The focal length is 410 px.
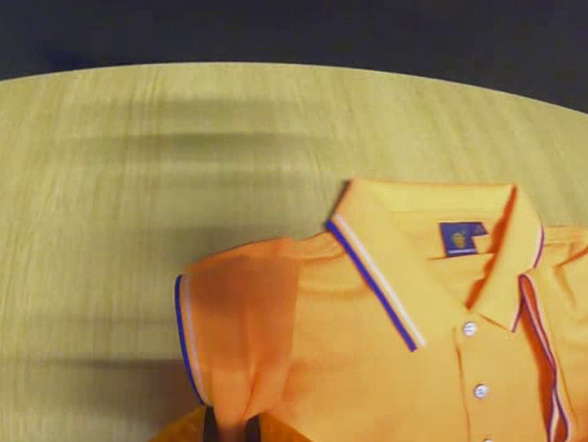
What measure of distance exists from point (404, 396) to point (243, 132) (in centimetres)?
25.9

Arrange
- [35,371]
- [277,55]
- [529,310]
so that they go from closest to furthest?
[35,371] → [529,310] → [277,55]

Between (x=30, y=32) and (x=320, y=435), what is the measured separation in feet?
1.388

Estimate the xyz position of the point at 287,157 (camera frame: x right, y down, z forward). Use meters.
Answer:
(-0.004, -0.058, 0.322)

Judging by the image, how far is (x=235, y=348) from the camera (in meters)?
0.168

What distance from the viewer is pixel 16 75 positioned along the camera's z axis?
0.311 m

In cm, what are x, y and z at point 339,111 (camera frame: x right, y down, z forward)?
(4.4, -11.6, 36.1)

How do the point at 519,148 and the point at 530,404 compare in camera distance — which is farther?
the point at 519,148

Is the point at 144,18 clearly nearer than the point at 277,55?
Yes

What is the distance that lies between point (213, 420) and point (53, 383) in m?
0.141

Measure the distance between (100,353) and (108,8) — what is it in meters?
0.306

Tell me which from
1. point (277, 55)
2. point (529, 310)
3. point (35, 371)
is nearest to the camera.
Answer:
point (35, 371)

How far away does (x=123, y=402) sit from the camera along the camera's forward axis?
0.680ft

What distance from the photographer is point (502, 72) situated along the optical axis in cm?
38.4

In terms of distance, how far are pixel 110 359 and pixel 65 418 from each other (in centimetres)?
5.6

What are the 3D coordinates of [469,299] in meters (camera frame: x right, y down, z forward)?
(0.135, 0.064, 0.278)

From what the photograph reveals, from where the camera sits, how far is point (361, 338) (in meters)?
0.249

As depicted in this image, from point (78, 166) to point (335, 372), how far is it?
0.850 feet

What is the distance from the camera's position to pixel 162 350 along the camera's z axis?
22.9cm

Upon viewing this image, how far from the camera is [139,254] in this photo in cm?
25.9

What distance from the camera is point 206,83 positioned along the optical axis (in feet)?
1.154

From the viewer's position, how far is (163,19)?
11.47 inches
